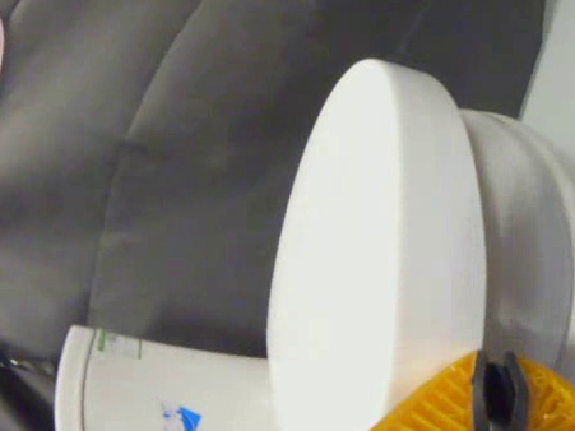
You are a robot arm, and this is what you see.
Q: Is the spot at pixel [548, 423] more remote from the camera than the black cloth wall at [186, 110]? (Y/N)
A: N
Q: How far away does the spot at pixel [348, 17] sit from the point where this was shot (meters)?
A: 0.624 meters
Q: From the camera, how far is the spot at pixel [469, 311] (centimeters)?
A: 12.7 centimeters
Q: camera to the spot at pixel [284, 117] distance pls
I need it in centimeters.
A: 66.2 centimeters
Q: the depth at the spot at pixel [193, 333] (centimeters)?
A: 73.4 centimeters
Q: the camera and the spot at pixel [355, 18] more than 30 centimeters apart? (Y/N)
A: Y
